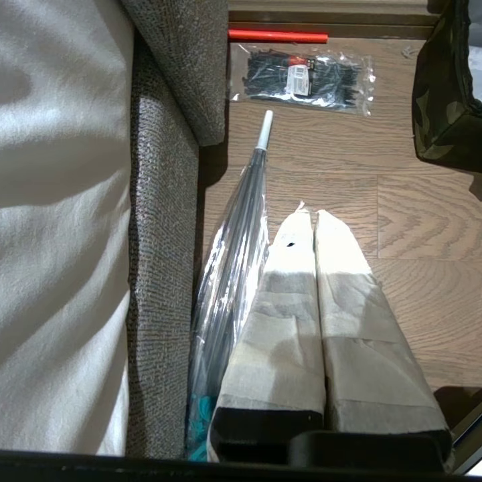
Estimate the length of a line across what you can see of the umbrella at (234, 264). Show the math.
Actual size ≈ 44.7 cm
Endpoints: (185, 444), (268, 142)
Apparent size = √((268 − 185)² + (444 − 142)²) = 313 px
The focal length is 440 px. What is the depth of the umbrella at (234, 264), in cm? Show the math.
Depth = focal length × actual size / apparent size = 440 × 44.7 / 313 = 62.8 cm
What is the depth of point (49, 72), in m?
0.215
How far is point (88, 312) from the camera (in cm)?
25.6
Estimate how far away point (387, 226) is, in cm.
66.2
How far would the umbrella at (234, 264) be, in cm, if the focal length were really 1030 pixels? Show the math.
Depth = focal length × actual size / apparent size = 1030 × 44.7 / 313 = 147.1 cm
